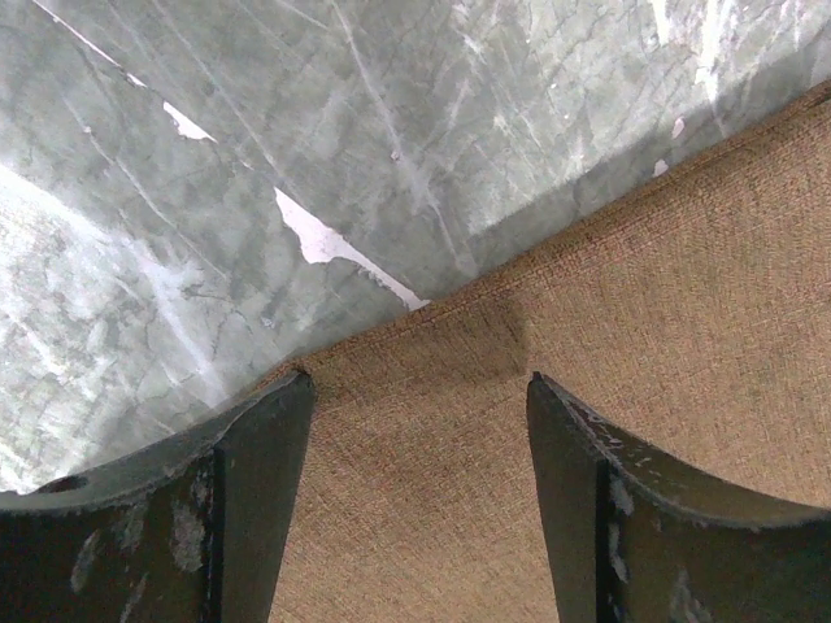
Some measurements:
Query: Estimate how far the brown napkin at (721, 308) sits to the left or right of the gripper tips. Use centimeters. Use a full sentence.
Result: In the left-right direction, the brown napkin is displaced from the claw by 8.6 cm to the right.
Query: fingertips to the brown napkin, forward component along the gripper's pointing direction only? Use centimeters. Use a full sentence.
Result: The along-axis distance from the fingertips to the brown napkin works out to 2.2 cm.
